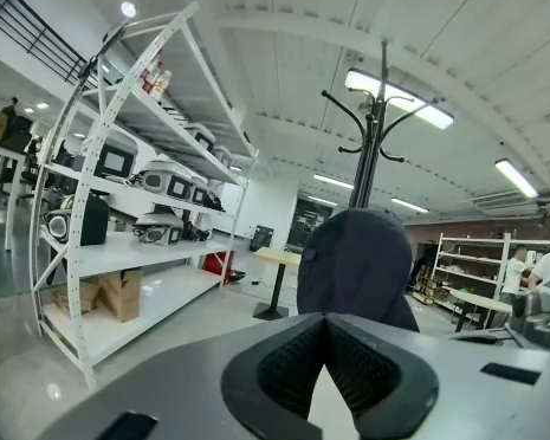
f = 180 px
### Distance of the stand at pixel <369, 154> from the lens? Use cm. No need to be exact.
Around 47 centimeters.

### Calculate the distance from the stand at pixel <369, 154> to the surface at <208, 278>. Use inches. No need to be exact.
About 91 inches, straight-line.

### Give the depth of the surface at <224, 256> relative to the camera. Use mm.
Its depth is about 2627 millimeters.

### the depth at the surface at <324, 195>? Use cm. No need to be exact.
The camera is 517 centimeters from the surface at <324, 195>.

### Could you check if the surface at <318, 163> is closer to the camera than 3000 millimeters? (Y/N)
N

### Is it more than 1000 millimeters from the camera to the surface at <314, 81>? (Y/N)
Y

